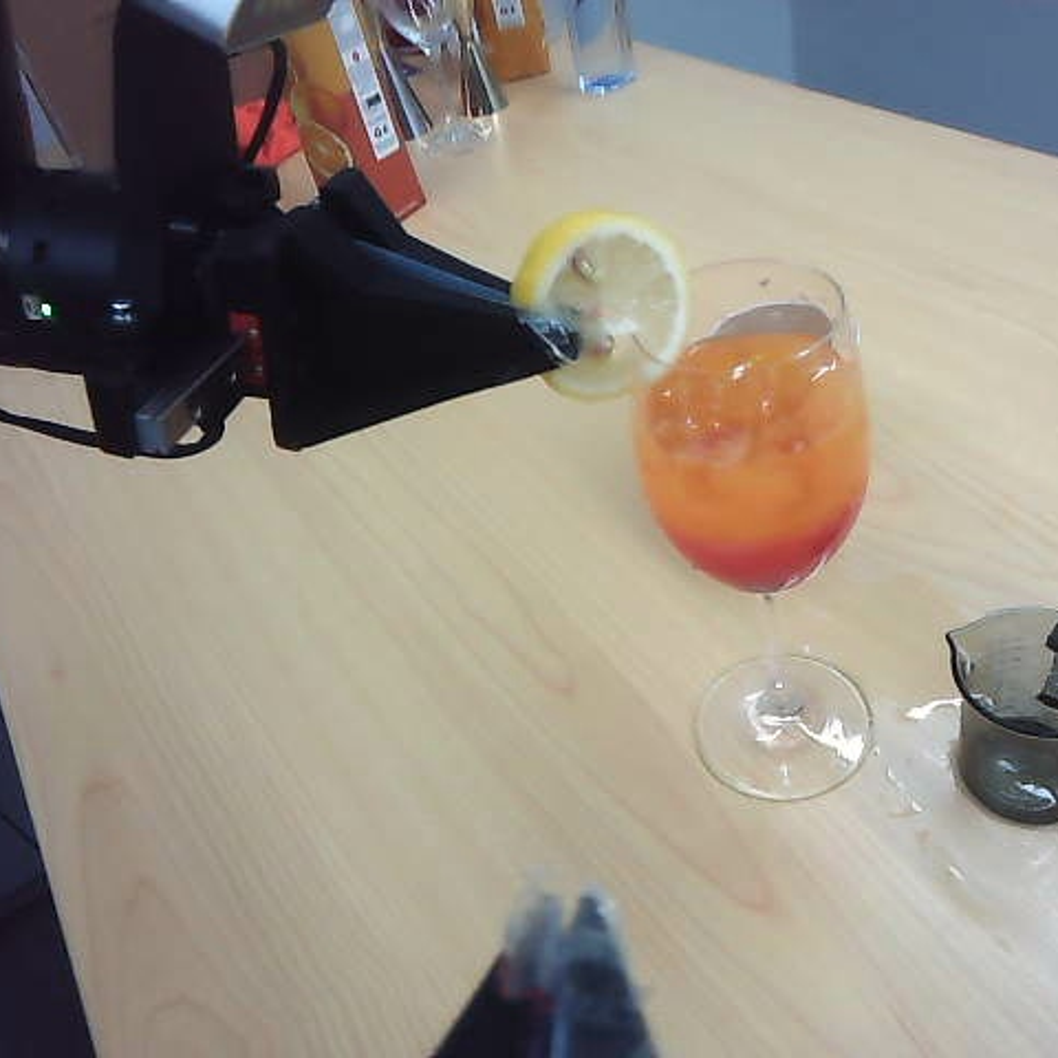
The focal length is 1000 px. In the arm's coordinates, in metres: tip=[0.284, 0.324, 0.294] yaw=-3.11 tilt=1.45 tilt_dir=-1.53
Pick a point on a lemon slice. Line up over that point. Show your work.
Lemon slice: pixel (598, 270)
Spot straight below the gripper: below the picture
Gap right in the picture ~ -0.017 m
Gap up in the picture ~ 0.213 m
Picture right, in the arm's axes = (cos(yaw), sin(yaw)) = (cos(-3.11), sin(-3.11)) = (-1.000, -0.032)
Picture up, in the arm's axes = (-sin(yaw), cos(yaw)) = (0.032, -1.000)
Move = gap right * picture right + gap up * picture up = -0.017 * (-1.000, -0.032) + 0.213 * (0.032, -1.000) = (0.024, -0.212) m
Target = tip + move = (0.284, 0.324) + (0.024, -0.212) = (0.308, 0.112) m
Length of the move = sqrt(0.024**2 + (-0.212)**2) = 0.213 m
Lined up before the move (within 0.02 m)? 0.213 >= 0.02, so no
